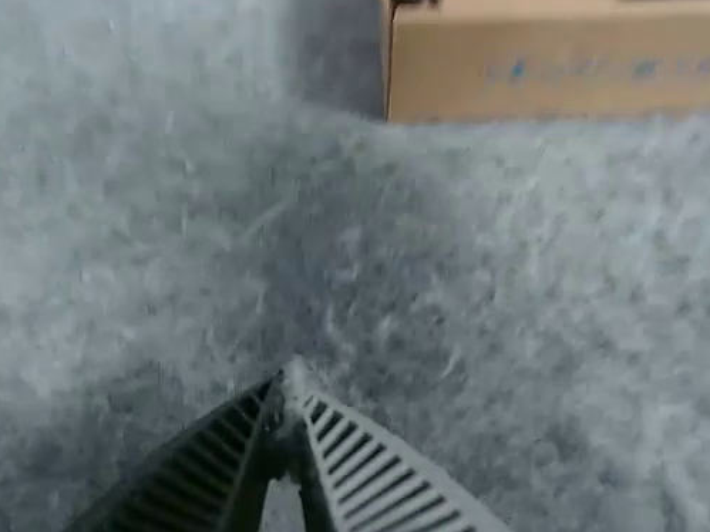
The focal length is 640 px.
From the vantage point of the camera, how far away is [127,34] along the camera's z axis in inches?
11.04

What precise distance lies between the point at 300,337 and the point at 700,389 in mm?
121

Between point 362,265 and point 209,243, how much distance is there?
0.05 metres

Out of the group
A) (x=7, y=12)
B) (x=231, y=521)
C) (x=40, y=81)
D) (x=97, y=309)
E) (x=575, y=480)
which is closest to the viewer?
(x=231, y=521)

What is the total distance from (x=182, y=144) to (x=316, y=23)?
0.274ft

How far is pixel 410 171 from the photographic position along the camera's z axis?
23.9 cm

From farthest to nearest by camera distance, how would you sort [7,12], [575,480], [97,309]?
[7,12], [97,309], [575,480]

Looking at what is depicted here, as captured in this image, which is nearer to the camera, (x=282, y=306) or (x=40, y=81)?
(x=282, y=306)

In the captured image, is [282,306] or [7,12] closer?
[282,306]

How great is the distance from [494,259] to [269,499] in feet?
0.35

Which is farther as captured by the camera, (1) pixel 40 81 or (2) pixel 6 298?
(1) pixel 40 81

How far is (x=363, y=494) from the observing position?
0.10 meters

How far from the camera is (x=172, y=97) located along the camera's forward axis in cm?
26.1

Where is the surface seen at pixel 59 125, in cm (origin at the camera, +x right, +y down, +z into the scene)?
(-11.8, -5.6, 25.3)

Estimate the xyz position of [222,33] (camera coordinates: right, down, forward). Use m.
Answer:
(-0.057, -0.100, 0.280)

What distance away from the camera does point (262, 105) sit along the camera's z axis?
25.7cm

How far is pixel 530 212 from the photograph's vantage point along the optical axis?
229 millimetres

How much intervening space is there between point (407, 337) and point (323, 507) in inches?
4.35

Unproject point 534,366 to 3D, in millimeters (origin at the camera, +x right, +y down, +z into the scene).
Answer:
(55, 31, 200)

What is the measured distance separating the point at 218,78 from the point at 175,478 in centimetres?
20.3

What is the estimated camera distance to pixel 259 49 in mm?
274

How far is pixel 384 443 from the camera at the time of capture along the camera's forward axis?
0.11 metres

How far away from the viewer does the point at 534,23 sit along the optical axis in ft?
0.70
